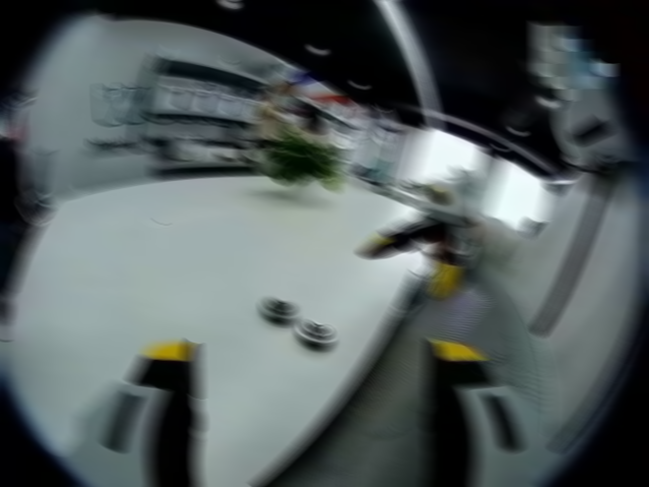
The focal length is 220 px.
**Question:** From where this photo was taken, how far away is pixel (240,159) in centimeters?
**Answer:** Approximately 255.4 centimetres.

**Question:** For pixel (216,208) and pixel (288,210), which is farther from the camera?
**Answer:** Pixel (288,210).

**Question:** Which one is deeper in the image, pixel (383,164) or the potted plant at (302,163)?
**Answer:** Pixel (383,164).

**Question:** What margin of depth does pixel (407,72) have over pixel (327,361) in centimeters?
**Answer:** Approximately 269.9 centimetres.

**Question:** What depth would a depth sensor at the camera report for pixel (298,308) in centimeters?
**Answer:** Approximately 34.3 centimetres.

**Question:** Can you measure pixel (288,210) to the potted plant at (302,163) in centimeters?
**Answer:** Approximately 24.3 centimetres.

